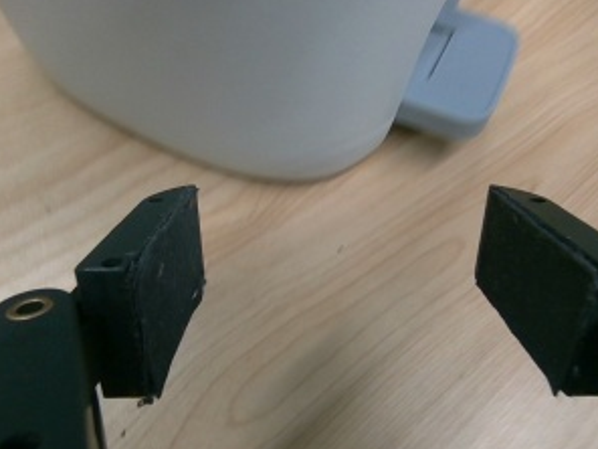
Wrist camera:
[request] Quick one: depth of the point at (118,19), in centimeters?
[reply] approximately 13.2 cm
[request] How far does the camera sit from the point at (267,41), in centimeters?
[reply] approximately 11.7 cm
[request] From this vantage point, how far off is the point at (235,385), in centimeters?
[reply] approximately 13.7 cm
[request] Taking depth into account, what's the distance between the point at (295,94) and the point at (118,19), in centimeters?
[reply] approximately 5.7 cm
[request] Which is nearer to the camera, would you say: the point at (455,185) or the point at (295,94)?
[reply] the point at (295,94)
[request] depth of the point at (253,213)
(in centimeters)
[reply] approximately 17.0 cm
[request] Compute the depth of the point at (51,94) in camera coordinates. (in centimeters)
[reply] approximately 19.6 cm
